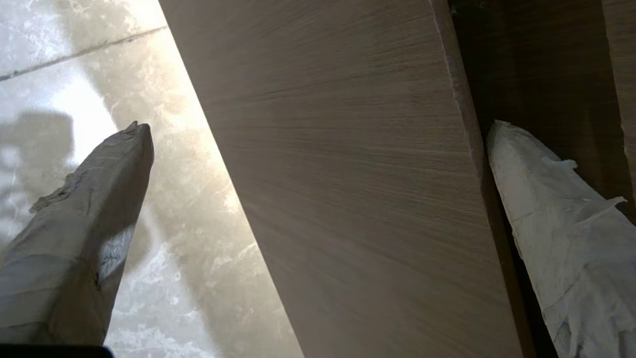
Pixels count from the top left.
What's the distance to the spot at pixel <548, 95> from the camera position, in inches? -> 4.4 in.
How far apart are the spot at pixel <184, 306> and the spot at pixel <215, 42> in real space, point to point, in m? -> 0.426 m.
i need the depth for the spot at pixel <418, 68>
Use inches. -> 4.7 in.
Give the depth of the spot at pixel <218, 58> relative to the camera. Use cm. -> 25.1 cm.
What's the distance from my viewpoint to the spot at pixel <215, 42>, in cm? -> 24.7 cm.
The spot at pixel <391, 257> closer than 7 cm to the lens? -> No.
